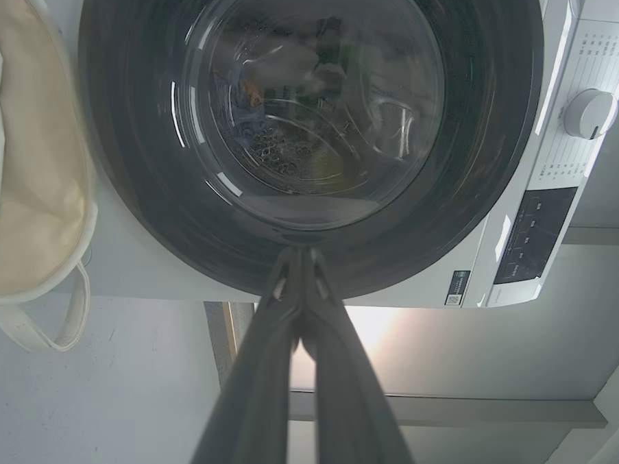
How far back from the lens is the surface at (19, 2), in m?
~0.333 m
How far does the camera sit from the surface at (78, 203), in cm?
~40.2 cm
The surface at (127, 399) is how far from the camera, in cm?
~93.9 cm
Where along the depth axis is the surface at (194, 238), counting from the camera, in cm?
~44.0 cm
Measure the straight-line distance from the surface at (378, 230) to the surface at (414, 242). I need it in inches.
~1.8 in
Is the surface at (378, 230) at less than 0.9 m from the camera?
yes
